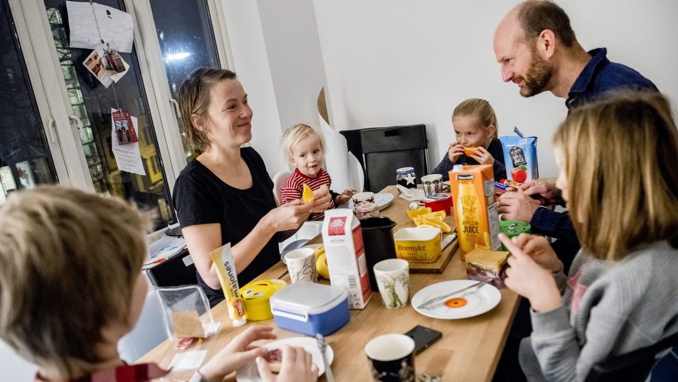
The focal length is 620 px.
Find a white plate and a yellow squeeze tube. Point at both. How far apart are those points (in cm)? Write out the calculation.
White plate: at (471, 297), depth ~ 135.5 cm
Yellow squeeze tube: at (229, 283), depth ~ 142.3 cm
Gap in the image plane ~ 54.0 cm
Depth gap = 142.3 - 135.5 = 6.8 cm
Total distance = sqrt(gap in the image plane**2 + depth gap**2) = sqrt(54.0**2 + 6.8**2) = 54.4 cm
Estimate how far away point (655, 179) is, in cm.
116.7
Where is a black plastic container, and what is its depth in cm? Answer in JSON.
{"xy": [377, 243], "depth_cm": 142.1}
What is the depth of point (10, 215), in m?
0.923
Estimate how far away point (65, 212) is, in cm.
94.1
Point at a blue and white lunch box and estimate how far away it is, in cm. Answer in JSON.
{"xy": [311, 308], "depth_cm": 129.0}
